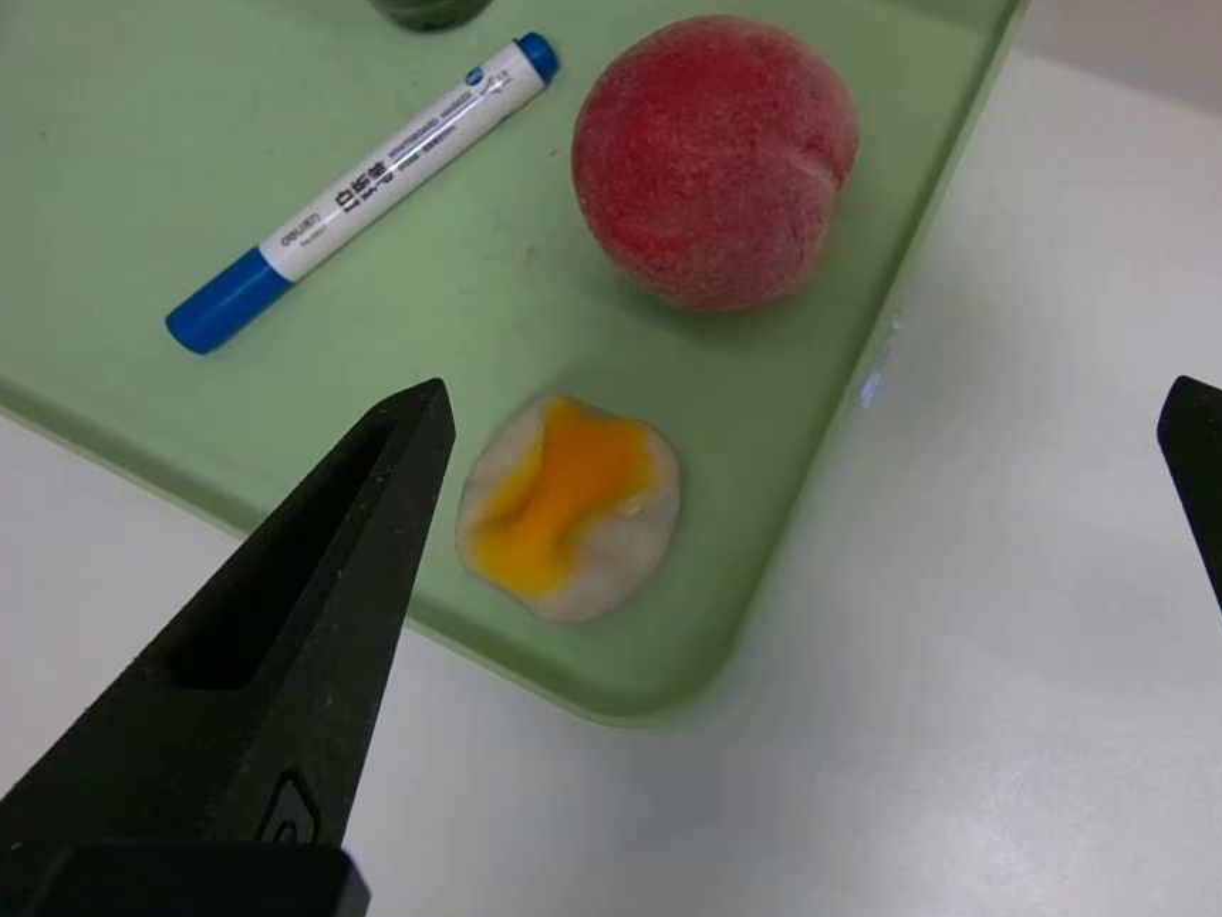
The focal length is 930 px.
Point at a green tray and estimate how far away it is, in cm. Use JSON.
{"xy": [94, 95], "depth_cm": 31.1}
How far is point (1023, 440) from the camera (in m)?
0.259
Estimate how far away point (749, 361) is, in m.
0.271
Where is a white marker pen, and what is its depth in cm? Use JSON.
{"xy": [510, 77], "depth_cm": 27.4}
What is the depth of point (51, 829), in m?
0.060
